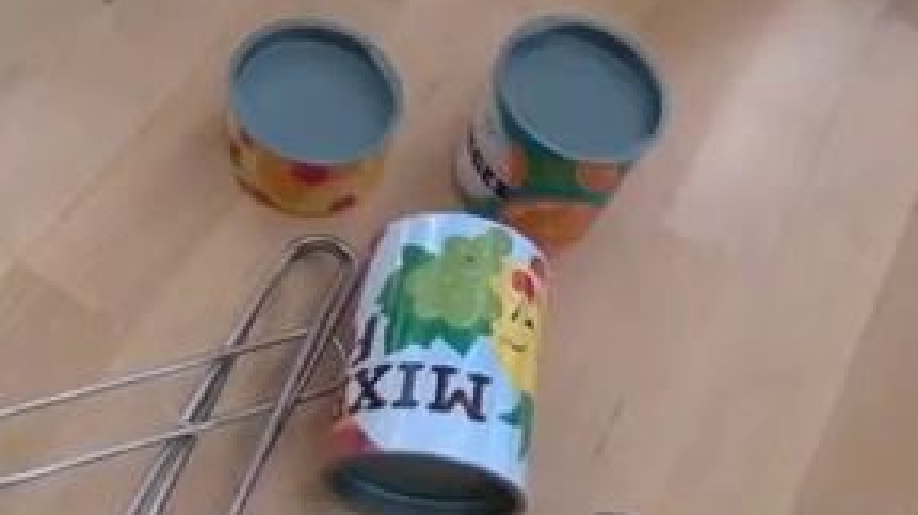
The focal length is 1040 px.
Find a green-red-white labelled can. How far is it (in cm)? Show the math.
Pixel: (443, 363)
Opposite edges: (345, 358), (536, 379)
Span in the image = √((536 - 345)² + (379 - 358)²) = 192 px
Physical span ≈ 5.9 cm
Depth = focal length × physical span / span in the image = 1040 × 5.9 / 192 = 32.0 cm
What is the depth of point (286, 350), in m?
0.365
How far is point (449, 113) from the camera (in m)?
0.423
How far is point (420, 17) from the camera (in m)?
0.439
